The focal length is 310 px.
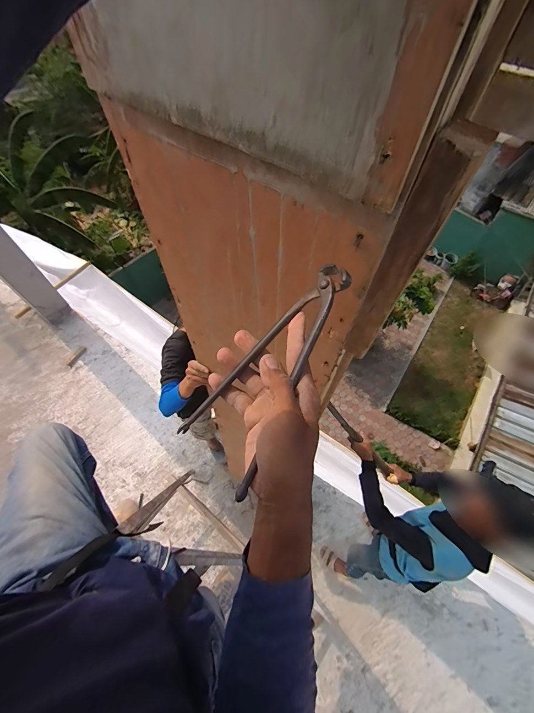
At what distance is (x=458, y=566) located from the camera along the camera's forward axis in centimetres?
107.4

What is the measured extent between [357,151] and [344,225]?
78 millimetres

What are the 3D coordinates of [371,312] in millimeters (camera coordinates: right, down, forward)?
(139, -58, 417)

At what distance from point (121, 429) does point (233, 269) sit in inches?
93.22

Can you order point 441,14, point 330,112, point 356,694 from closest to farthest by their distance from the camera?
1. point 441,14
2. point 330,112
3. point 356,694

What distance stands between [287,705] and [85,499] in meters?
0.498

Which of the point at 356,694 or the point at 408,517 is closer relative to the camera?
the point at 408,517

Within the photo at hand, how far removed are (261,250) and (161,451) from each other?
7.601 feet

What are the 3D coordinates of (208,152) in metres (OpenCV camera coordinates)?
(-0.066, -0.231, 0.355)

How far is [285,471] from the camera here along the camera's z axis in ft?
0.844

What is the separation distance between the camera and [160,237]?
553 mm

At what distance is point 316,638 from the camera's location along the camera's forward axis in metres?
1.948

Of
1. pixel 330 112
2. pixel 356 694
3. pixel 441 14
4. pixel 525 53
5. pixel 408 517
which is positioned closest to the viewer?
pixel 441 14

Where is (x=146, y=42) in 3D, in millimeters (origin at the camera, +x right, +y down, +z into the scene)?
(-114, -297, 296)

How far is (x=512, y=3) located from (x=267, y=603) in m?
0.577

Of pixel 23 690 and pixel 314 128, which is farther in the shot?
pixel 314 128

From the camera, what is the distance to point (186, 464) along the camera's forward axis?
2.385 m

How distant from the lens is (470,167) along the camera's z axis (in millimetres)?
239

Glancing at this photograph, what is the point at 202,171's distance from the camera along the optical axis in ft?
1.262

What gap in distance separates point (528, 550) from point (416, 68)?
4.821 feet

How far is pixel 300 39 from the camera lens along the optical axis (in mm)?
223

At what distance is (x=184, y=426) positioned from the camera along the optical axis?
34.7 cm

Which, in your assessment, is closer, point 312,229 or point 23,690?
point 23,690
